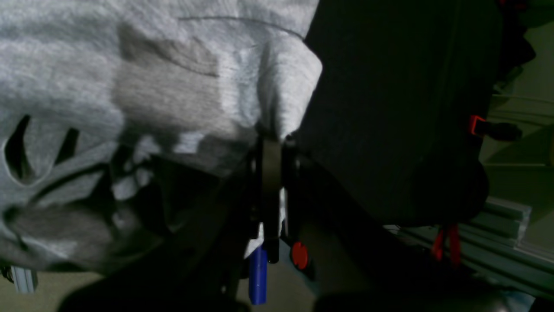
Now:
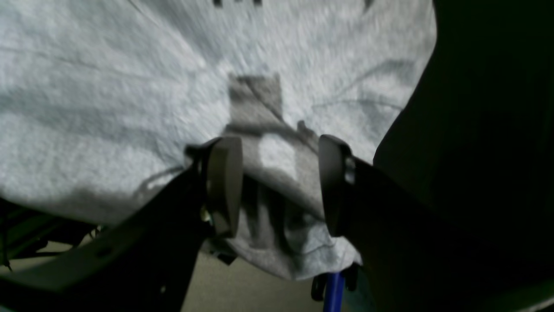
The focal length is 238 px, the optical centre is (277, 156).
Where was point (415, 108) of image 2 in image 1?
[325, 43]
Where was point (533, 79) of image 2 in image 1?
[435, 14]
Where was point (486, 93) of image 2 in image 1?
[394, 28]
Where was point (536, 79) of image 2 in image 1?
[437, 13]
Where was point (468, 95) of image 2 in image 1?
[378, 29]
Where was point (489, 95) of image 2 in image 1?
[397, 30]
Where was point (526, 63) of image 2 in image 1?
out of view
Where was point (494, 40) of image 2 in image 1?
out of view
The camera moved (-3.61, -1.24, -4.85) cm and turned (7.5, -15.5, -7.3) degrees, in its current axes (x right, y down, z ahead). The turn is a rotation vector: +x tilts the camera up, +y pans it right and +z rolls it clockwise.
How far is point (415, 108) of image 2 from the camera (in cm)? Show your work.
Match in image 1: (325, 43)
Lens distortion: small
Without the rotation = (325, 43) rotated by (-7.5, 15.5, 7.3) degrees = (406, 81)
Disparity in y = 81 - 108 = -27 px
Pixels from centre = 81 - 156 = -75 px
Depth = (focal length × move down - pixels from centre × move ahead) / disparity = (238 × (-1.24) - (-75) × (-4.85)) / (-27) = (-295.12 - 363.75) / (-27) = -658.87 / (-27) = 24.4 cm
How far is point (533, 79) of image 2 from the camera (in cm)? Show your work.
Match in image 1: (435, 14)
Lens distortion: too large to triangulate
Depth by eye ≈ 28.5 cm
